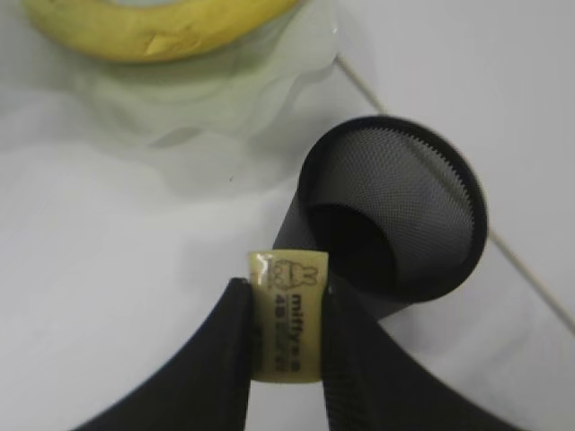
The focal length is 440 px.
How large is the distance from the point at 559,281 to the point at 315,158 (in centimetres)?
21.5

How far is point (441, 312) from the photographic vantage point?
281 millimetres

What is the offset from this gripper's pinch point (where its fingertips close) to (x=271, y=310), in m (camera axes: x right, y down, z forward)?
(-0.003, 0.002, -0.012)

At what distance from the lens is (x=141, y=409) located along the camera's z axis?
2.54 inches

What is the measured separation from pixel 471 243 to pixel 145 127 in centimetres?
21.9

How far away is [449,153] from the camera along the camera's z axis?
208 mm

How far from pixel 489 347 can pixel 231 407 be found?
251mm

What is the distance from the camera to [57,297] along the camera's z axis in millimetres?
250

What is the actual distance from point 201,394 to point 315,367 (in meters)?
0.047

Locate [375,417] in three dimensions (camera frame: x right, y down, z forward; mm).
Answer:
(12, 30, 61)

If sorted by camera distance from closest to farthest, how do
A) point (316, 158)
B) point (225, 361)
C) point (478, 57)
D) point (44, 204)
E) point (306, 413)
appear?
1. point (225, 361)
2. point (316, 158)
3. point (306, 413)
4. point (44, 204)
5. point (478, 57)

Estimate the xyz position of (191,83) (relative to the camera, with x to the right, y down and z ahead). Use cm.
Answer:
(-7.1, -8.3, 32.3)

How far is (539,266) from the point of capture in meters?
0.305

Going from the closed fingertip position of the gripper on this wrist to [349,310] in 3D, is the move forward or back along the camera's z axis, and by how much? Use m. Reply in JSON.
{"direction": "back", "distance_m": 0.025}

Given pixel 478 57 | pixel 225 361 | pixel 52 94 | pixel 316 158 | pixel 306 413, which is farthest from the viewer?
pixel 478 57

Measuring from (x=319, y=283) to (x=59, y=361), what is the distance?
19.3 cm

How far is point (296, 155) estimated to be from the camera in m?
0.312

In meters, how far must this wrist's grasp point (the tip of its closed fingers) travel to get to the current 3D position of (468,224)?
0.111

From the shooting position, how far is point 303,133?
32.1 centimetres

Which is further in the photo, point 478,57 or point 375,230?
point 478,57

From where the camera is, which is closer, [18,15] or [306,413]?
[306,413]

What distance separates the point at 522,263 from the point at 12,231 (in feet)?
1.069

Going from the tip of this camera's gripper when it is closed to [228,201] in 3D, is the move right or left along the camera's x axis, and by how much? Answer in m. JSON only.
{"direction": "left", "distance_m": 0.039}

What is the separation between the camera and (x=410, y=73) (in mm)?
362

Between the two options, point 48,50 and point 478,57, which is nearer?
point 48,50

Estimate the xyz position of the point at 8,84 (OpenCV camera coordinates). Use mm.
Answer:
(-187, -76, 296)

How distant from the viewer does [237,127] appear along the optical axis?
0.312 meters
